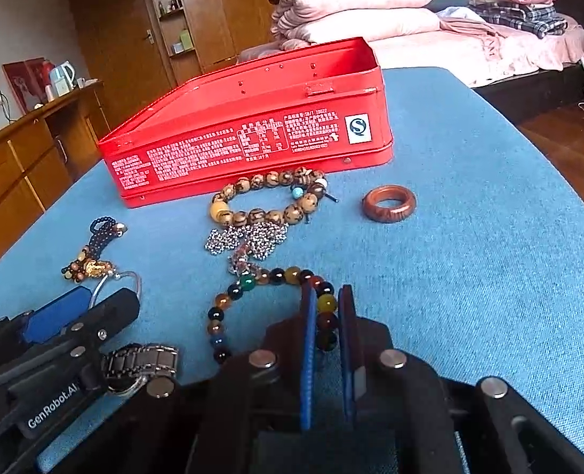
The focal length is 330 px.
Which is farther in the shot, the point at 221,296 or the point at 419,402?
the point at 221,296

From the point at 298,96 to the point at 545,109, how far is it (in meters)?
1.753

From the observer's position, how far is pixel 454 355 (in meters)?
0.102

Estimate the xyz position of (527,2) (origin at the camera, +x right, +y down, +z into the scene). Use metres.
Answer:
(1.087, -1.110, 0.942)

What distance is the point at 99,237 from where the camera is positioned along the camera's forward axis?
9.19 inches

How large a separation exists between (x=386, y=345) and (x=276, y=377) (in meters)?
0.031

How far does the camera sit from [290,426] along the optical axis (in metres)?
0.064

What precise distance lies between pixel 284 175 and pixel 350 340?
15.9cm

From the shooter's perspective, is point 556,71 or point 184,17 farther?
point 184,17

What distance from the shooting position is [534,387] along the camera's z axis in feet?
0.264

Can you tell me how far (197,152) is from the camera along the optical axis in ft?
0.764

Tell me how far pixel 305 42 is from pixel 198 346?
1.221 m

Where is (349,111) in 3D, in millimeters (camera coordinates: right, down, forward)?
(36, -81, 198)

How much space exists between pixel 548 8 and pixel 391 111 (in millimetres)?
1697

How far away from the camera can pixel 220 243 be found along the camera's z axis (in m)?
0.190

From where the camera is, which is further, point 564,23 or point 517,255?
point 564,23

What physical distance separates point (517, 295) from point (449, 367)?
1.77 inches

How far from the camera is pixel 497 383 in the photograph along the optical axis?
0.200 ft

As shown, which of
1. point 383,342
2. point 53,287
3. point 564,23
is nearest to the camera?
point 383,342

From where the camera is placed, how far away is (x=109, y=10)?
2.660m

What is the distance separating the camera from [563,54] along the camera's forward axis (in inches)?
42.69

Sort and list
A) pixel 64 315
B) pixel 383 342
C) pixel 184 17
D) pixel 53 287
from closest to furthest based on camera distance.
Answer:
pixel 383 342
pixel 64 315
pixel 53 287
pixel 184 17

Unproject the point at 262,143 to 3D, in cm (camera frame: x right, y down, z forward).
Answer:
(-2.1, -6.5, 22.2)
